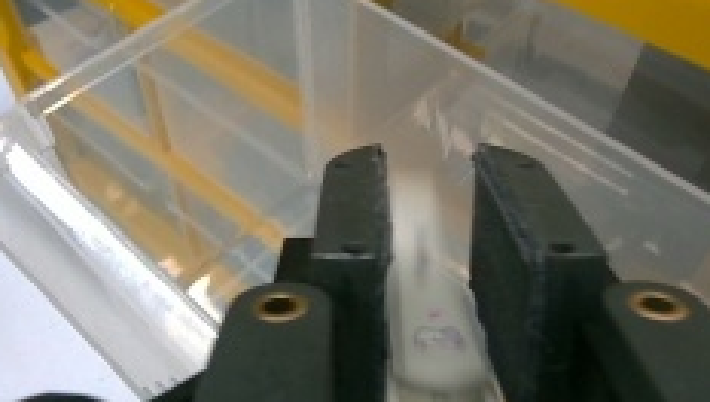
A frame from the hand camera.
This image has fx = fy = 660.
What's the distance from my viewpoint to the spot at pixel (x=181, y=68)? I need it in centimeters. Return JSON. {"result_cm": 13.7}
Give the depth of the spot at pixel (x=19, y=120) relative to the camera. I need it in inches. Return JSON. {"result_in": 4.3}
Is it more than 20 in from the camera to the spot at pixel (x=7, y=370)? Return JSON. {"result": false}
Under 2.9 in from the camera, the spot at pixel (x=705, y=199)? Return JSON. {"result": false}
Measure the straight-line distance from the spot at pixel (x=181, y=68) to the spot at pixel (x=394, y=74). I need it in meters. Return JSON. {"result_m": 0.044}
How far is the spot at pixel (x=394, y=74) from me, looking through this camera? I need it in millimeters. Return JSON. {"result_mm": 132}
